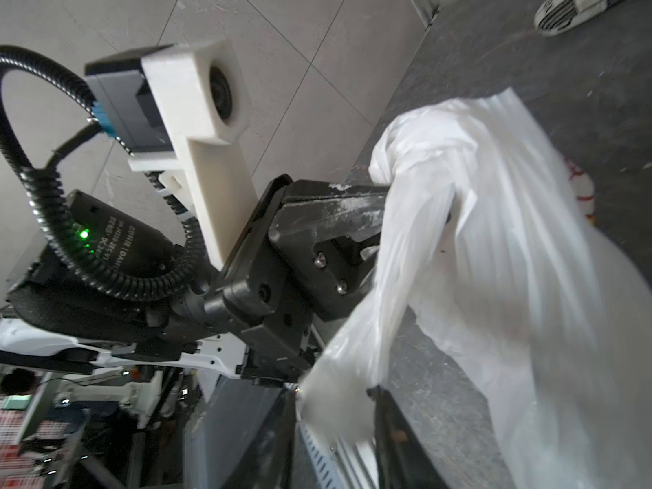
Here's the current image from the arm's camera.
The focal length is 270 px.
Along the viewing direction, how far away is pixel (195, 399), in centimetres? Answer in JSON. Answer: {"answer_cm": 85.9}
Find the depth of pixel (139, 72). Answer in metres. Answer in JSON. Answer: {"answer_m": 0.095}
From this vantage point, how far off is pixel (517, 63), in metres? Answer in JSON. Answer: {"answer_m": 0.401}
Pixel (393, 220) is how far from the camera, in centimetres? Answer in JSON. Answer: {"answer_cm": 8.4}
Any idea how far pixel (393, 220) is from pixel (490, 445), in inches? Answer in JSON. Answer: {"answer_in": 12.5}
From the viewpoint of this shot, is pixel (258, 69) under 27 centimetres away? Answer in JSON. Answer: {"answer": false}
